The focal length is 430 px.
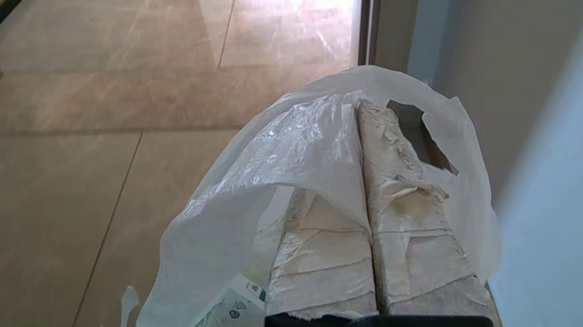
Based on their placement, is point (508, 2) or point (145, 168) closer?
point (508, 2)

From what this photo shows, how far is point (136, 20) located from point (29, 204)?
0.729 metres

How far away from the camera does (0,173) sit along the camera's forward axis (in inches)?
39.12

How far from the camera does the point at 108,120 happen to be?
3.566 feet

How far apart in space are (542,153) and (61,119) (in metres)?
1.069

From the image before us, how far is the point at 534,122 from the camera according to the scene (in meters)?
0.523

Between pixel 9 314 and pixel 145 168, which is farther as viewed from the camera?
pixel 145 168

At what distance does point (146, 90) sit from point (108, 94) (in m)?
0.101

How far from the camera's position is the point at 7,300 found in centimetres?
79.5

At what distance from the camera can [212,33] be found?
52.23 inches

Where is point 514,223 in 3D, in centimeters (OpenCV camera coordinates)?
(31.6, 8.6, 59.5)

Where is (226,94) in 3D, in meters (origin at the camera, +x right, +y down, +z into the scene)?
(-0.172, -0.182, 1.129)

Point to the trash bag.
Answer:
(290, 163)

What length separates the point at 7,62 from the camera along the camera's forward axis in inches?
50.43

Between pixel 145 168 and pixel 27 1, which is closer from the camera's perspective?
pixel 145 168

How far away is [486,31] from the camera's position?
2.093 ft

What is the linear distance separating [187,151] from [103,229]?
240 mm

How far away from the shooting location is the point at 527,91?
53.1 centimetres
